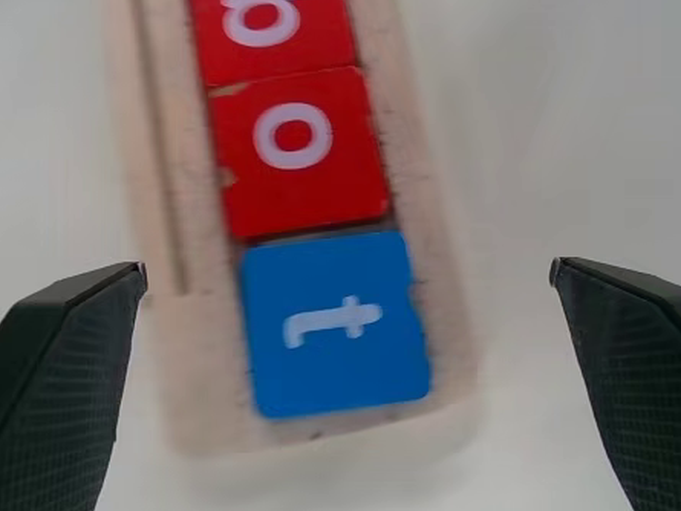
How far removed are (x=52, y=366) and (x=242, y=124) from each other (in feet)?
0.203

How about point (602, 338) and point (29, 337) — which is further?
point (602, 338)

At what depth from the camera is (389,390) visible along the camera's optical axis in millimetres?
107

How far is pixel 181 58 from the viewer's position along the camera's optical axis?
0.394ft

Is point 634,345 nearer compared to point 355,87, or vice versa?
point 634,345

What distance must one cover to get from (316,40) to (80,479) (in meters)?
0.086

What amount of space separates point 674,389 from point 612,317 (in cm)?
1.5

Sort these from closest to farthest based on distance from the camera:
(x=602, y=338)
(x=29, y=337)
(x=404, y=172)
(x=29, y=337) < (x=602, y=338) < (x=404, y=172)

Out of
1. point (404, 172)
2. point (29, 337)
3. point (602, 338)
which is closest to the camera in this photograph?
point (29, 337)

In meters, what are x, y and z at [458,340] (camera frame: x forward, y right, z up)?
(0.126, 0.024, -0.017)

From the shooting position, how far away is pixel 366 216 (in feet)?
0.366

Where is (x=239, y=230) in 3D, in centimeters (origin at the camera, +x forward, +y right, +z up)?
(11.2, -1.9, 0.5)

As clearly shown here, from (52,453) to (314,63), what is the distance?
81 millimetres

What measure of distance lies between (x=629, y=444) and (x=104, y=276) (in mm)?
77

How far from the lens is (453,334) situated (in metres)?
0.127

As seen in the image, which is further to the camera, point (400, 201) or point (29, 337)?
point (400, 201)

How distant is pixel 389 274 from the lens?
110 millimetres

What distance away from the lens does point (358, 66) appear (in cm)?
12.0

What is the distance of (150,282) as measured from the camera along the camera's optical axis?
0.375ft

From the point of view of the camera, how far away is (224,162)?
11.4cm

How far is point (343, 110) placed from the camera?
0.375 feet

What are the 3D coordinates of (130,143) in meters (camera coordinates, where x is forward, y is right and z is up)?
(0.119, -0.042, 0.023)

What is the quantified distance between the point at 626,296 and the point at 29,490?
0.075 m
